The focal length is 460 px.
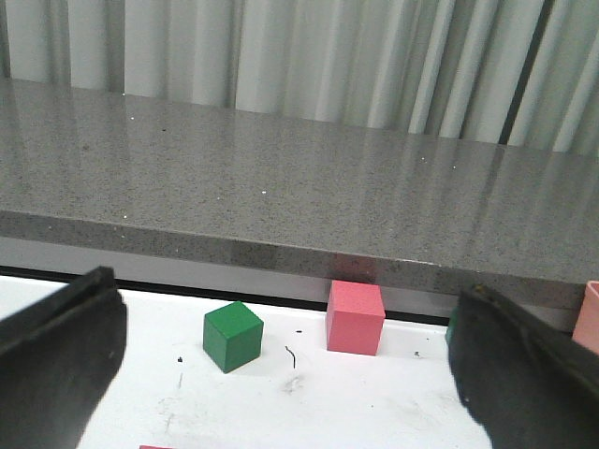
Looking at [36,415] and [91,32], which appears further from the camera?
[91,32]

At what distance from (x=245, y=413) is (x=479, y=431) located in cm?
23.8

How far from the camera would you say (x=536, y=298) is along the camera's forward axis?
0.590 m

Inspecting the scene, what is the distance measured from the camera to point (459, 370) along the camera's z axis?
0.097 m

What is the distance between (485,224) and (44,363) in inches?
27.75

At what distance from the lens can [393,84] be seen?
1099 millimetres

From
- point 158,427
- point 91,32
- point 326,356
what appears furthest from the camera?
point 91,32

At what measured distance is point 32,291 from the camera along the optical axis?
0.581m

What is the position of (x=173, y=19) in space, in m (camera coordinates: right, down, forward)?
(-0.294, -0.428, 1.072)

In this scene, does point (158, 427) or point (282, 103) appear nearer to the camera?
point (158, 427)

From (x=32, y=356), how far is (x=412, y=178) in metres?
0.819

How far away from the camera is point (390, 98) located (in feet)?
3.651

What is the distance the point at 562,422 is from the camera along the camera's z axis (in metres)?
0.069

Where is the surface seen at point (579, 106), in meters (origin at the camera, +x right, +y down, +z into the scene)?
(0.654, -0.228, 1.083)

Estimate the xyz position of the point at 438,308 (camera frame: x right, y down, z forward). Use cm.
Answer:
(18.2, 13.8, 60.9)

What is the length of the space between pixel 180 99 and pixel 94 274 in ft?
3.700

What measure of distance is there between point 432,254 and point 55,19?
1.035 m

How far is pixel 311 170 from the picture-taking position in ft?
2.684

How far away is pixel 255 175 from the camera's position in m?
0.765

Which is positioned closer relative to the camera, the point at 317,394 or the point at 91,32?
the point at 317,394

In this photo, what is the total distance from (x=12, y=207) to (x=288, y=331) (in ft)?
1.233

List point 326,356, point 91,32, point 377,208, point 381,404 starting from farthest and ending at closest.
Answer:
point 91,32
point 377,208
point 326,356
point 381,404

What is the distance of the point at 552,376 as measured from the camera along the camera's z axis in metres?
0.070
